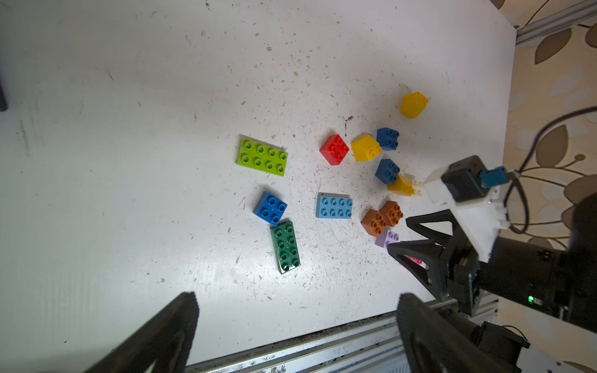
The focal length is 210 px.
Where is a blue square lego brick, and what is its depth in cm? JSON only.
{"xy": [270, 207], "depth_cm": 26.8}
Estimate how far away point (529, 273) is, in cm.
18.8
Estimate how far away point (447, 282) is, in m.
0.226
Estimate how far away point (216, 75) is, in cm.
24.7
